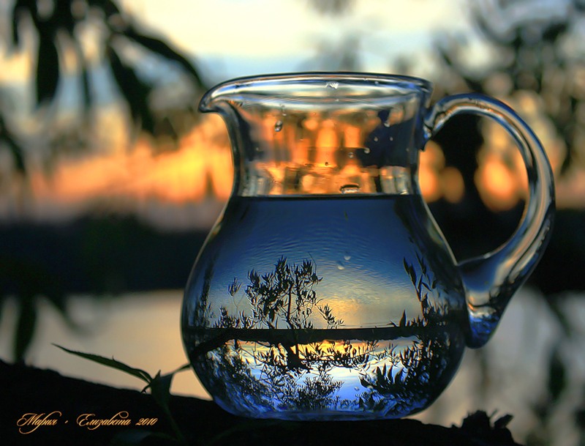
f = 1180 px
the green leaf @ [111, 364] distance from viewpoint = 46.6 centimetres
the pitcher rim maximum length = 10.1 centimetres
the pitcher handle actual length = 11.0 centimetres
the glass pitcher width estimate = 15.3 centimetres
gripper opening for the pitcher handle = 4.8 centimetres
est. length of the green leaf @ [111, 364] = 4.2 centimetres
